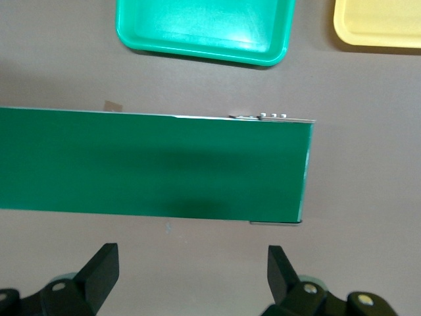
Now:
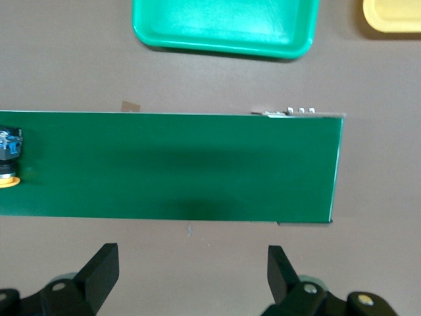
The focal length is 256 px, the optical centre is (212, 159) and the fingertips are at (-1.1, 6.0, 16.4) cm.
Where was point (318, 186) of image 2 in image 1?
[287, 188]
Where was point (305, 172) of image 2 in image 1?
[276, 174]
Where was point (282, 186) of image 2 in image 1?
[255, 187]
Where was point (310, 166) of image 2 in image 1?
[281, 169]
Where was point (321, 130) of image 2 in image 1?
[292, 134]
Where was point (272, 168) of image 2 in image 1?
[246, 169]
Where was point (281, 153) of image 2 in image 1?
[254, 155]
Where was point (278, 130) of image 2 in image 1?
[254, 134]
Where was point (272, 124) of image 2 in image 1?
[248, 127]
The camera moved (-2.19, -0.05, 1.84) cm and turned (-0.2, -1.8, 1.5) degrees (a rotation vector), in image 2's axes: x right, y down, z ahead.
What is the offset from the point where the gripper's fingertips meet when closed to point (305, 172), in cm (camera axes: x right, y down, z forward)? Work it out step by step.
In image 1: (276, 174)
Lens distortion: small
Corrected for the turn = (276, 174) rotated by (0.2, 1.8, -1.5) degrees = (285, 171)
Disparity in x = 285 - 305 = -20 px
Pixels from centre = 285 - 212 = 73 px
Depth = (focal length × move right - pixels from centre × move ahead) / disparity = (256 × (-2.19) - 73 × 1.84) / (-20) = (-560.64 - 134.32) / (-20) = -694.96 / (-20) = 34.7 cm
Right of the camera ≈ 12.8 cm
Down from the camera ≈ 1.9 cm
From the fingertips = (right, down, depth) - fingertips = (12.8, 1.9, 34.7) - (-1.1, 6.0, 16.4) = (13.9, -4.1, 18.3) cm
Is that point where the fingertips would close? no
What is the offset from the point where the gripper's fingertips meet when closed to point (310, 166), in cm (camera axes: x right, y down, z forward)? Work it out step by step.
In image 1: (281, 169)
Lens distortion: small
Corrected for the turn = (281, 169) rotated by (0.2, 1.8, -1.5) degrees = (290, 166)
Disparity in x = 290 - 310 = -20 px
Pixels from centre = 290 - 212 = 78 px
Depth = (focal length × move right - pixels from centre × move ahead) / disparity = (256 × (-2.19) - 78 × 1.84) / (-20) = (-560.64 - 143.52) / (-20) = -704.16 / (-20) = 35.2 cm
Right of the camera ≈ 13.7 cm
Down from the camera ≈ 1.1 cm
From the fingertips = (right, down, depth) - fingertips = (13.7, 1.1, 35.2) - (-1.1, 6.0, 16.4) = (14.8, -4.9, 18.8) cm
Is that point where the fingertips would close? no
